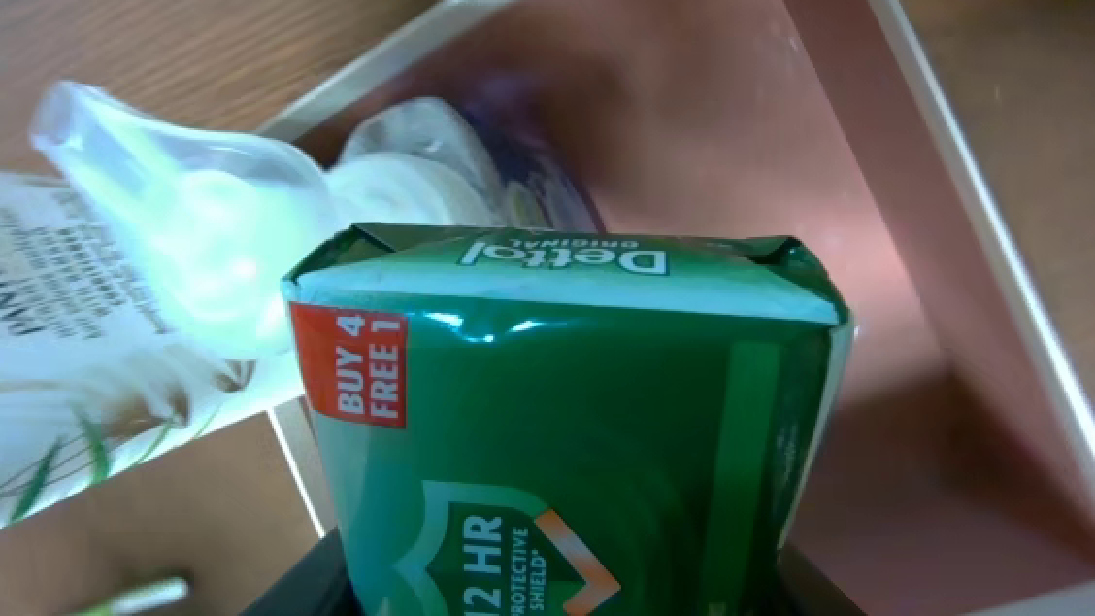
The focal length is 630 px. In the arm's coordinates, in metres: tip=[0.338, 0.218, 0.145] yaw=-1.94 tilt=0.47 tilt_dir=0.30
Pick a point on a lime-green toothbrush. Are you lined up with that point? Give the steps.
Lime-green toothbrush: pixel (154, 597)
Going straight down, the gripper lands at: (559, 552)
Offset right in the image ≈ -0.268 m
Offset up in the image ≈ -0.124 m
Image right, in the arm's axes = (cos(yaw), sin(yaw)) = (cos(-1.94), sin(-1.94)) = (-0.361, -0.933)
Image up, in the arm's axes = (-sin(yaw), cos(yaw)) = (0.933, -0.361)
Move = offset right · image right + offset up · image up = -0.268 · (-0.361, -0.933) + (-0.124) · (0.933, -0.361) = (-0.019, 0.295) m
New position = tip + move = (0.338, 0.218) + (-0.019, 0.295) = (0.319, 0.513) m
Distance to move = √((-0.019)² + 0.295²) = 0.296 m
Lined up (within 0.02 m)? 0.296 ≥ 0.02, so no
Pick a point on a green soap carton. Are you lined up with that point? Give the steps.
Green soap carton: pixel (573, 383)
Going straight down, the gripper lands at: (559, 552)
Offset right in the image ≈ 0.012 m
Offset up in the image ≈ 0.032 m
Image right, in the arm's axes = (cos(yaw), sin(yaw)) = (cos(-1.94), sin(-1.94)) = (-0.361, -0.933)
Image up, in the arm's axes = (-sin(yaw), cos(yaw)) = (0.933, -0.361)
Move = offset right · image right + offset up · image up = 0.012 · (-0.361, -0.933) + 0.032 · (0.933, -0.361) = (0.026, -0.023) m
New position = tip + move = (0.338, 0.218) + (0.026, -0.023) = (0.364, 0.195) m
Distance to move = √(0.026² + (-0.023)²) = 0.035 m
Lined up (within 0.02 m)? 0.035 ≥ 0.02, so no
